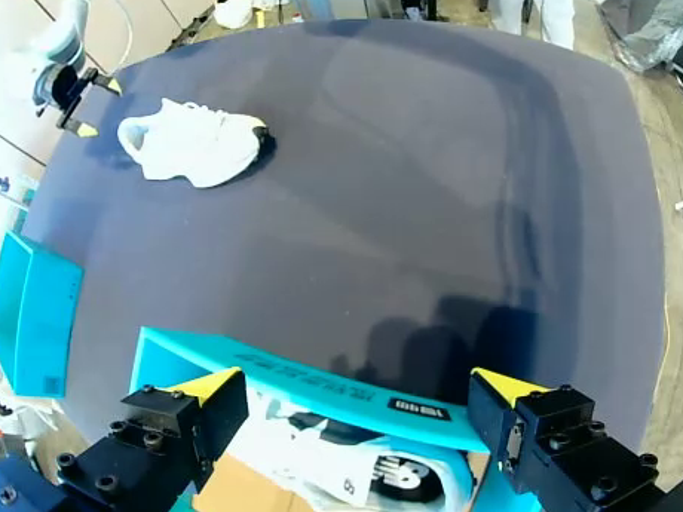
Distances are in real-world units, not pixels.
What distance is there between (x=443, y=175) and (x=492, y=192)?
0.067 m

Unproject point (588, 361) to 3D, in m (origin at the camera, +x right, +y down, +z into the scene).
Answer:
(0.291, 0.127, 0.271)

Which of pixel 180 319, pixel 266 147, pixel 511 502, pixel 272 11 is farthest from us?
pixel 272 11

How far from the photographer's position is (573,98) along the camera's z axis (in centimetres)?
36.6

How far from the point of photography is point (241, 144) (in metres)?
0.402

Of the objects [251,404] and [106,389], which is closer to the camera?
[251,404]

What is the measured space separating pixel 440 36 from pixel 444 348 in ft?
1.746

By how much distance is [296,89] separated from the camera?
1.584 ft

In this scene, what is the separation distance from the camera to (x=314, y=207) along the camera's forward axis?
406 mm

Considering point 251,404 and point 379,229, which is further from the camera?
point 379,229

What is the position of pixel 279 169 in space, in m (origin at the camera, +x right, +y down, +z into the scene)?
(-0.090, -0.124, 0.437)

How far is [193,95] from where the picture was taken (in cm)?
55.7

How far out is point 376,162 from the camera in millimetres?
405

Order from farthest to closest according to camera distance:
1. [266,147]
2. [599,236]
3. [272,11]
[272,11], [266,147], [599,236]

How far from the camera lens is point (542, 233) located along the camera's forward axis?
0.328 meters

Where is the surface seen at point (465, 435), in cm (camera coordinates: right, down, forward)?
(8.5, 12.6, 18.1)

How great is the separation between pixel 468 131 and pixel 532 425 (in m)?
0.413

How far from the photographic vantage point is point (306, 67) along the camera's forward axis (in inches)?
19.58

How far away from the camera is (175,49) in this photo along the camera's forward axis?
67.3cm

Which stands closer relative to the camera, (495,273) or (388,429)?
(388,429)

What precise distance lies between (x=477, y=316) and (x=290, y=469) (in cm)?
25.1

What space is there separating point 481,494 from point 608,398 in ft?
0.634

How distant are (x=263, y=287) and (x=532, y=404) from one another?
35.5 centimetres
